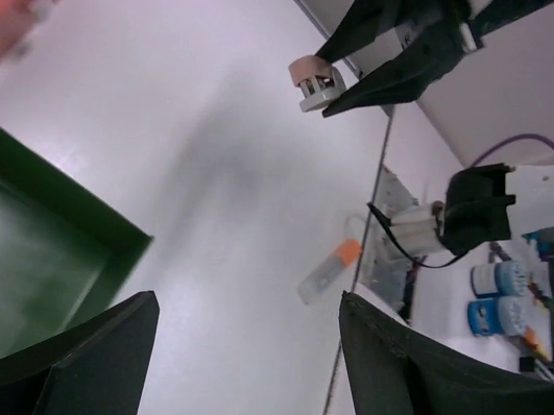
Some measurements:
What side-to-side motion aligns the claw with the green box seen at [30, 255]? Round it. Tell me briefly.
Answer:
From here, 15 cm to the left.
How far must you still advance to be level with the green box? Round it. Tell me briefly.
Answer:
Roughly 10 cm ahead of the tips.
